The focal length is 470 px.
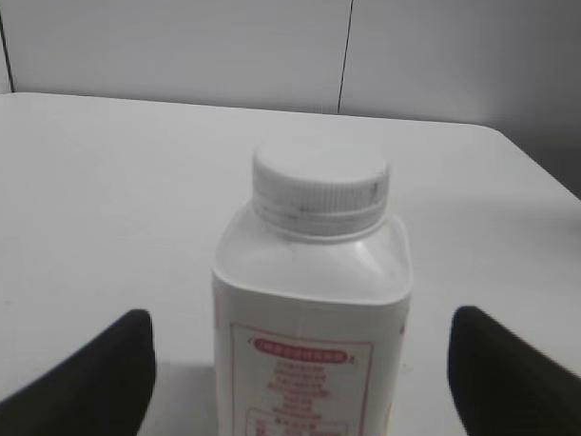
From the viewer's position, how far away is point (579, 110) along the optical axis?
61.3 centimetres

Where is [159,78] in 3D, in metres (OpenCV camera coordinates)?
(-0.174, -0.185, 0.618)

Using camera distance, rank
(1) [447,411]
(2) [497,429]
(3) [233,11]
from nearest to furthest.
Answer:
1. (2) [497,429]
2. (1) [447,411]
3. (3) [233,11]

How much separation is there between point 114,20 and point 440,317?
20.81 inches

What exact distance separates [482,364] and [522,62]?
593 millimetres

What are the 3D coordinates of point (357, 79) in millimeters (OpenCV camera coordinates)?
(87, -182, 610)

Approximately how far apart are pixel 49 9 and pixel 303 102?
0.336 meters

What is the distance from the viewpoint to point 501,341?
0.323 feet

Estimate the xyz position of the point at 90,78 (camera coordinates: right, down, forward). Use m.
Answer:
(-0.265, -0.185, 0.621)

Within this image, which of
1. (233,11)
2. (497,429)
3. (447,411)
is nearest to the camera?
(497,429)

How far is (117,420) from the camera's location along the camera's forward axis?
0.099m

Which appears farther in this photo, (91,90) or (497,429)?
(91,90)

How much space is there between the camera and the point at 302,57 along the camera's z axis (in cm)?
59.8

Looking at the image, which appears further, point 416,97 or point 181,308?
point 416,97

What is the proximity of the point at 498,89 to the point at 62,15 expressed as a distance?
1.844 ft

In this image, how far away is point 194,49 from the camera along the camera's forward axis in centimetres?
59.8

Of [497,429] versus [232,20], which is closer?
[497,429]

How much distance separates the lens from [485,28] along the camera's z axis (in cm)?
56.9

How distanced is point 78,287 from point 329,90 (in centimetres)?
43.5

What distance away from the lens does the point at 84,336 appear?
25.2 centimetres

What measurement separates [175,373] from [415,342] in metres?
0.128

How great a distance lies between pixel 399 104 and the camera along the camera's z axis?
625 millimetres

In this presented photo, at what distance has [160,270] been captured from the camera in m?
0.303
